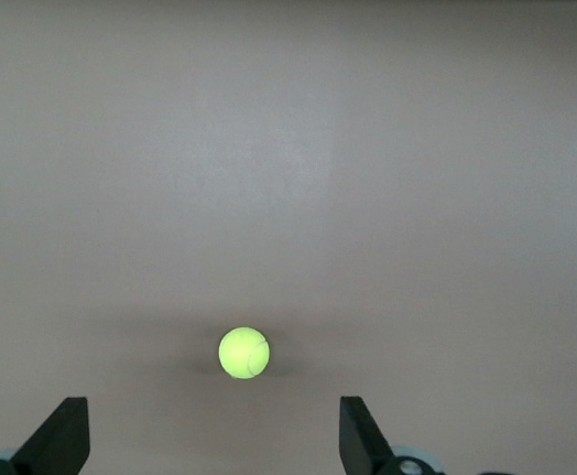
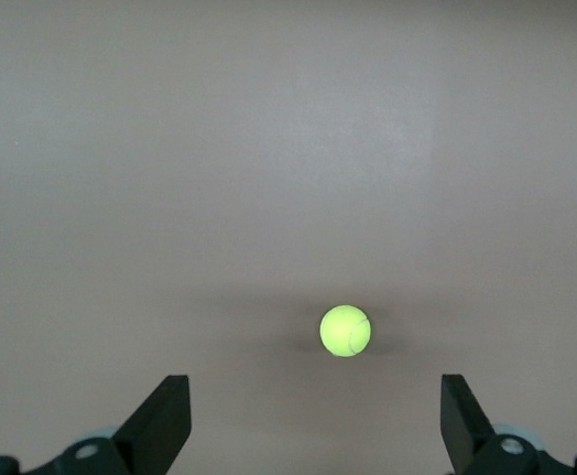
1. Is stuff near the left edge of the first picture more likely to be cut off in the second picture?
No.
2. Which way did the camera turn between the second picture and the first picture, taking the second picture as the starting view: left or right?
Right.
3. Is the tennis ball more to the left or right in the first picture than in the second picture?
Left.
